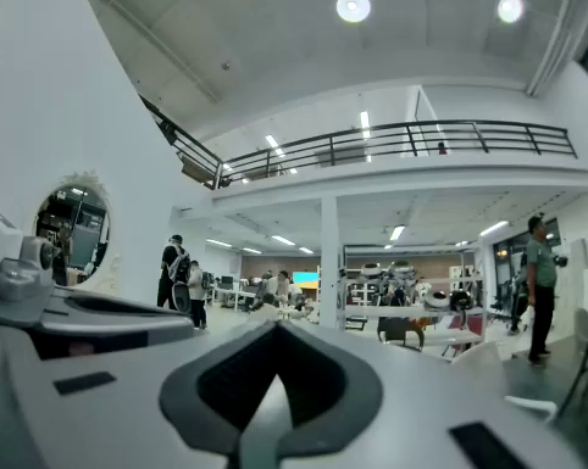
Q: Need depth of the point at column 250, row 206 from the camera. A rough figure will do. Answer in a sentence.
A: It's about 3.1 meters away.
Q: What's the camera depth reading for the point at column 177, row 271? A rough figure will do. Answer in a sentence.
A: The depth is 2.6 meters.
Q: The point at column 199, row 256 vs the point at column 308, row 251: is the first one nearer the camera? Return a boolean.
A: true
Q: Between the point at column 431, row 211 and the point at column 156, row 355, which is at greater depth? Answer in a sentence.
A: It would be the point at column 431, row 211.
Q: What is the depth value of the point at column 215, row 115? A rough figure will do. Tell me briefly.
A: Roughly 4.1 meters from the viewpoint.
